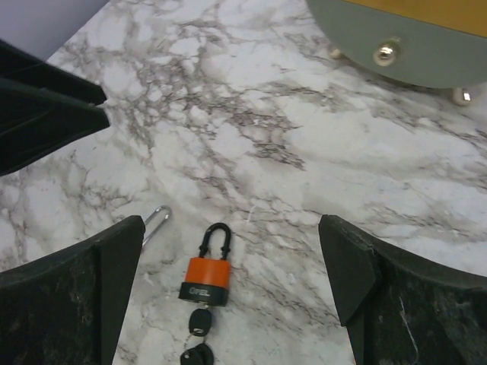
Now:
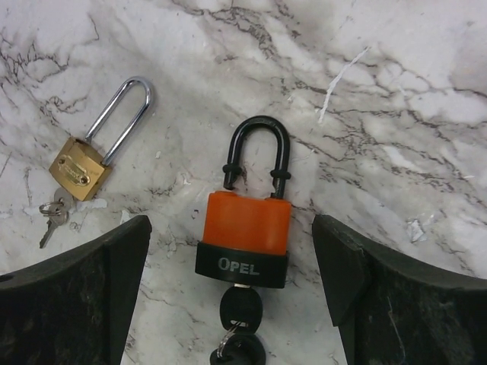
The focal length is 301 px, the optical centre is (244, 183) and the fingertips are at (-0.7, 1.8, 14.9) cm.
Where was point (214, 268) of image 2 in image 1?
[187, 293]
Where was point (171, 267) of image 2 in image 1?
[166, 305]
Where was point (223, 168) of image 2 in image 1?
[199, 247]
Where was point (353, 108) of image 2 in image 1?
[261, 219]
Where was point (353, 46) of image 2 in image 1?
[261, 192]
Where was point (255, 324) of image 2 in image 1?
[207, 330]
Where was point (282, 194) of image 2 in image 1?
[225, 258]
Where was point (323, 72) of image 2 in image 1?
[248, 203]
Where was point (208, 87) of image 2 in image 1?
[196, 210]
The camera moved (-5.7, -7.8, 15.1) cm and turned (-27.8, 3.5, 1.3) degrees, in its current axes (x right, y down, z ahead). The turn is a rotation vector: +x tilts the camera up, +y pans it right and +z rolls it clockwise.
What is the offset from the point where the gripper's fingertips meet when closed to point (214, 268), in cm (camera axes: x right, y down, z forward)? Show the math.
Same point in image 1: (187, 293)
Lens distortion: small
Corrected for the turn = (187, 293) rotated by (27.8, -3.5, -1.3) degrees = (172, 144)
Disparity in y = 144 - 268 = -124 px
Pixels from centre = 144 - 183 = -39 px
Depth = (focal length * move down - pixels from centre * move ahead) / disparity = (301 * (-7.8) - (-39) * 15.1) / (-124) = (-2347.8 - (-588.9)) / (-124) = -1758.9 / (-124) = 14.2 cm
Right of the camera = (x - centre x) * depth / focal length = (214 - 244) * 14.2 / 301 = -1.4 cm
Down from the camera = (y - centre y) * depth / focal length = (268 - 183) * 14.2 / 301 = 4.0 cm
From the fingertips = (right, down, depth) - fingertips = (-1.4, 4.0, 14.2) - (-0.7, 1.8, 14.9) = (-0.7, 2.2, -0.7) cm
Between the fingers? yes
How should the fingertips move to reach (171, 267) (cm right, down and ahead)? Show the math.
Same point in image 1: (166, 305)
Lens distortion: small
Corrected for the turn = (166, 305) rotated by (27.8, -3.5, -1.3) degrees = (153, 155)
Disparity in y = 155 - 267 = -112 px
Pixels from centre = 155 - 183 = -28 px
Depth = (focal length * move down - pixels from centre * move ahead) / disparity = (301 * (-7.8) - (-28) * 15.1) / (-112) = (-2347.8 - (-422.8)) / (-112) = -1925 / (-112) = 17.2 cm
Right of the camera = (x - centre x) * depth / focal length = (171 - 244) * 17.2 / 301 = -4.2 cm
Down from the camera = (y - centre y) * depth / focal length = (267 - 183) * 17.2 / 301 = 4.8 cm
From the fingertips = (right, down, depth) - fingertips = (-4.2, 4.8, 17.2) - (-0.7, 1.8, 14.9) = (-3.5, 3.0, 2.3) cm
Between the fingers? no
